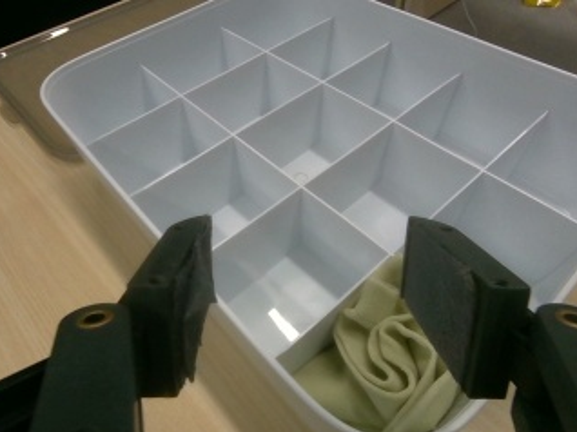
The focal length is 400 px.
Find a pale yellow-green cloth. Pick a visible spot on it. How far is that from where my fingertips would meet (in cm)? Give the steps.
Where the fingertips would meet: at (302, 240), depth ≈ 11.2 cm
Pale yellow-green cloth: at (378, 378), depth ≈ 16.4 cm
Ahead = object depth - fingertip depth = 16.4 - 11.2 = 5.2 cm
Right of the fingertips ≈ 3.6 cm
Down from the fingertips ≈ 6.0 cm
Distance = √(ahead² + right² + down²) = √(5.2² + 3.6² + 6.0²) = 8.7 cm
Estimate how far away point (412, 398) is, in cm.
14.7
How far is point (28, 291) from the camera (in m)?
0.25
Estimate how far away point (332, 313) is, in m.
0.17
